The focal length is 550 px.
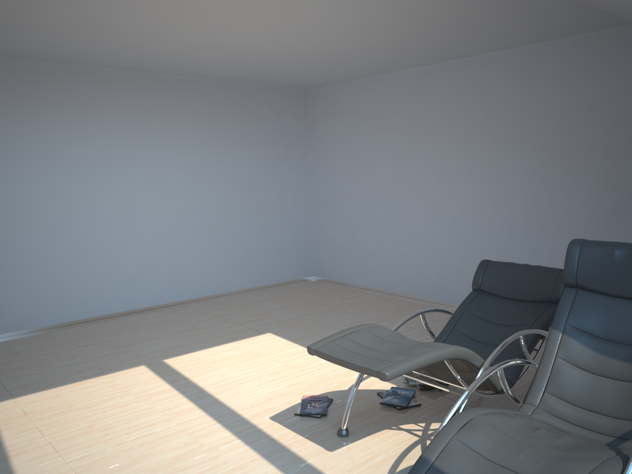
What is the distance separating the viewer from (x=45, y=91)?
19.5 feet

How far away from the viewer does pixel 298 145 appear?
831 centimetres

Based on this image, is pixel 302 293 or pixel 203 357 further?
pixel 302 293

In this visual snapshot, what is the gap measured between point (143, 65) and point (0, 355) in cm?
341

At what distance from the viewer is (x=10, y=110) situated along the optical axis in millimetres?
5746

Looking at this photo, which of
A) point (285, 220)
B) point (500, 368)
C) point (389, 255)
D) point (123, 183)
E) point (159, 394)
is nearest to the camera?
point (500, 368)

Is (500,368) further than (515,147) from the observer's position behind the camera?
No

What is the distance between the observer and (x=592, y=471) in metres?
2.05

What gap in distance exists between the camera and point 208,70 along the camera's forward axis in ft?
21.8

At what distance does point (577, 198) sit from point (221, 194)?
14.5ft

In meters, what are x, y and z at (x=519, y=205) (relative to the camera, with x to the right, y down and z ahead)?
(2.21, -0.34, 5.94)

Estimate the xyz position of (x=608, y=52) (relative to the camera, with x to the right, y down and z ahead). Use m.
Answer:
(2.74, -1.72, 5.12)

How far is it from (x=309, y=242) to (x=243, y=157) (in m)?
1.77

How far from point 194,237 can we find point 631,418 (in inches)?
223

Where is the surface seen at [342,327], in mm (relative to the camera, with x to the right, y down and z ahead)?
(291, 981, 5936)

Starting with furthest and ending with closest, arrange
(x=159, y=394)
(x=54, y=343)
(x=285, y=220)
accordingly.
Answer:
(x=285, y=220) > (x=54, y=343) > (x=159, y=394)

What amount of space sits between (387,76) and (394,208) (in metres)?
1.74

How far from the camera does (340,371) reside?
15.2 ft

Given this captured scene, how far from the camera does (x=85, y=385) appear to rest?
14.6 feet

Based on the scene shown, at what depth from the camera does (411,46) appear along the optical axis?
221 inches

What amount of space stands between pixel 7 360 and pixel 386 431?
3681mm

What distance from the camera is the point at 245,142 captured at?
7687 millimetres

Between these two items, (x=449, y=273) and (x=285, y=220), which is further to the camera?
(x=285, y=220)
